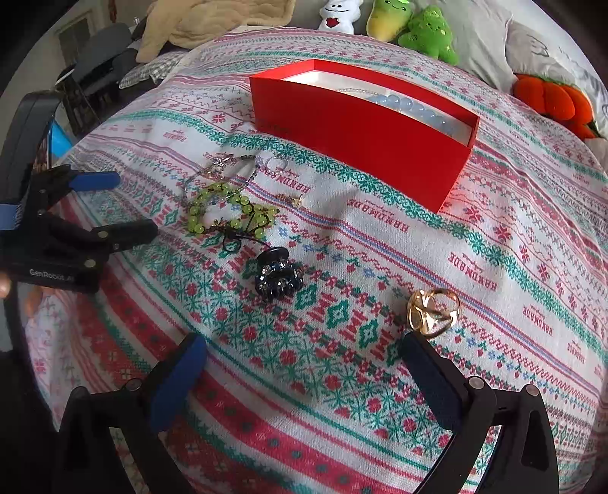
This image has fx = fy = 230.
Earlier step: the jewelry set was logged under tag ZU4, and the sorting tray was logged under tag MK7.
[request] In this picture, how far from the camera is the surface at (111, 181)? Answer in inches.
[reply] ~6.4 in
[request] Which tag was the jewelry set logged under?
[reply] The jewelry set was logged under tag ZU4.
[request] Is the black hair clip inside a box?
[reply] No, it's lying on the patterned cloth.
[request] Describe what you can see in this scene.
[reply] Several pieces of jewelry and a dark hair clip are spread over a patterned cloth on a bed, next to an open red box holding a string of pale beads. Plush toys and pillows sit at the far end, and black gripper fingers reach in from the bottom. Another gripper is held at the left edge.
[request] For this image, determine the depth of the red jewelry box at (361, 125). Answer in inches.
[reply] ~5.1 in
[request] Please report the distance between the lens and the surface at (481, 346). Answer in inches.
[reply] ~3.9 in
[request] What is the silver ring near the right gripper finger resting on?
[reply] The ring is gold-coloured, not silver, and it rests on the patterned cloth.
